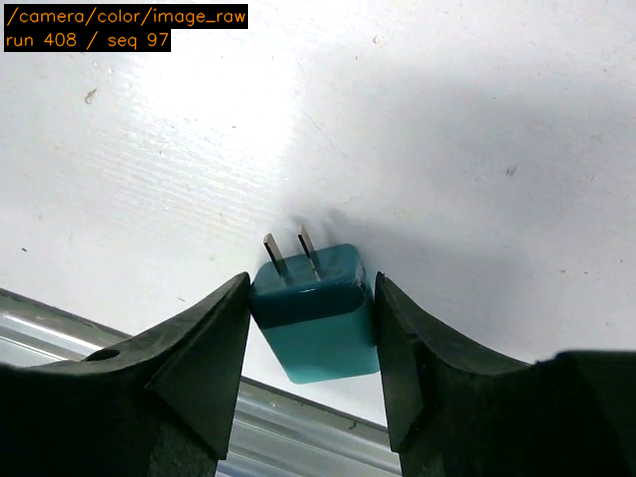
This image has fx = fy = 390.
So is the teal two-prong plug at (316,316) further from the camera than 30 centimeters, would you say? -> No
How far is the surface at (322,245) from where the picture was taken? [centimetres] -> About 15 centimeters
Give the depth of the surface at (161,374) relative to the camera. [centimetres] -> About 7 centimeters
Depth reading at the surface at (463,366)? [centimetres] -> About 7 centimeters
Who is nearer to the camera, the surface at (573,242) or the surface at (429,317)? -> The surface at (429,317)
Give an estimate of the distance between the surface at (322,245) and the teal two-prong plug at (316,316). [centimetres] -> About 3 centimeters
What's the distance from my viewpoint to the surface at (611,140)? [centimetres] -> About 12 centimeters
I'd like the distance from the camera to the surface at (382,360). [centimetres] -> About 14 centimeters
